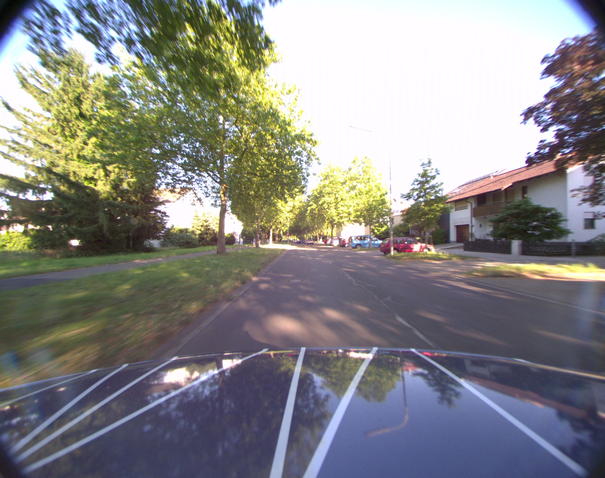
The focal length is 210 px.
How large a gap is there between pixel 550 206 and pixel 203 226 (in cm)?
5234

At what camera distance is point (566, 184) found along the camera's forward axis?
51.5 ft

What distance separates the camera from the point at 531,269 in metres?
8.38

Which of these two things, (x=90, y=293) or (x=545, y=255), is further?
(x=545, y=255)

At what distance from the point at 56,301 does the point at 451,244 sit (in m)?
30.1

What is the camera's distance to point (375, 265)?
12.1 metres

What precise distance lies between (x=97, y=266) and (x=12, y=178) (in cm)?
1763

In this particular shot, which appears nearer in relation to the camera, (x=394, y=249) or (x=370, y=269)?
(x=370, y=269)

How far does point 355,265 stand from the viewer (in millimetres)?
12445

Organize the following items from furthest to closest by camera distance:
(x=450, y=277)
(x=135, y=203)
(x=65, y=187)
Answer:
(x=135, y=203), (x=65, y=187), (x=450, y=277)

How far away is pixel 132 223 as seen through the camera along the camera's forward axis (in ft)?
67.6

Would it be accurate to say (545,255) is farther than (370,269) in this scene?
Yes

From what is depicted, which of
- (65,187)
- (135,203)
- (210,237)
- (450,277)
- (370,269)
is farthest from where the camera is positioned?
(210,237)

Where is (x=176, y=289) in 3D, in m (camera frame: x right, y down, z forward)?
(-3.58, 1.35, 5.98)

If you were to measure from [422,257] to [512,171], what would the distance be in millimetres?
20436

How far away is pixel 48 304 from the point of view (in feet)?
15.5

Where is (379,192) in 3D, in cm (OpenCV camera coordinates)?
(839, -539, 2346)

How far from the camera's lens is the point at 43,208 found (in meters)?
18.5

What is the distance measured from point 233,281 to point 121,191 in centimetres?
2274

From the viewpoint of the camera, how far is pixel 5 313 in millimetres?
4295

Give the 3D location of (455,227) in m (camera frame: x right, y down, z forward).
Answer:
(18.25, -1.66, 25.60)

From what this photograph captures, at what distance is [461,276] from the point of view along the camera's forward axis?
821 cm

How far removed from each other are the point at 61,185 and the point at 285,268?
2338 cm
